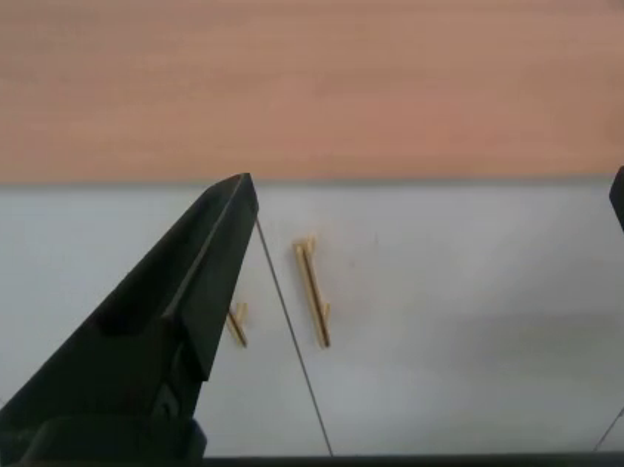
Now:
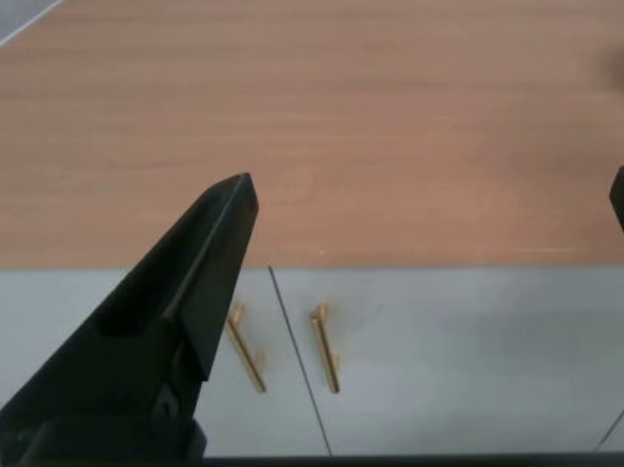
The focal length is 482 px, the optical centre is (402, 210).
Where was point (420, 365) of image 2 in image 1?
[422, 316]
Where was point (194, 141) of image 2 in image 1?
[165, 57]
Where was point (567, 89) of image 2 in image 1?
[584, 10]
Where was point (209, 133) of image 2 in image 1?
[182, 50]
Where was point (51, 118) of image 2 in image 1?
[5, 39]
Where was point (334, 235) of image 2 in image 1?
[320, 143]
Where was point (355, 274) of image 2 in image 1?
[344, 186]
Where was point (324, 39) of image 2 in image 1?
out of view
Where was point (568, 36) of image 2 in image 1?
out of view
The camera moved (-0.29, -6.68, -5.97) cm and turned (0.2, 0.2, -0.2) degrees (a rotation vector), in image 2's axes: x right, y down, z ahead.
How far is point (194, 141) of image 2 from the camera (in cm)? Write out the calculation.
In image 1: (165, 57)
Lens distortion: small
Without the rotation = (165, 57) rotated by (-0.2, -0.2, 0.2) degrees = (164, 58)
Shift in y = 58 − 141 = -83 px
Pixels from centre = 58 − 210 = -152 px
Depth = (focal length × move down − pixels from centre × move ahead) ÷ shift = (482 × (-6.68) − (-152) × (-5.97)) ÷ (-83) = (-3219.76 − 907.44) ÷ (-83) = -4127.2 ÷ (-83) = 49.7 cm
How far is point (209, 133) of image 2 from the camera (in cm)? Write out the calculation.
In image 1: (182, 50)
Lens distortion: small
Without the rotation = (182, 50) rotated by (-0.2, -0.2, 0.2) degrees = (181, 51)
Shift in y = 51 − 133 = -82 px
Pixels from centre = 51 − 210 = -159 px
Depth = (focal length × move down − pixels from centre × move ahead) ÷ shift = (482 × (-6.68) − (-159) × (-5.97)) ÷ (-82) = (-3219.76 − 949.23) ÷ (-82) = -4168.99 ÷ (-82) = 50.8 cm
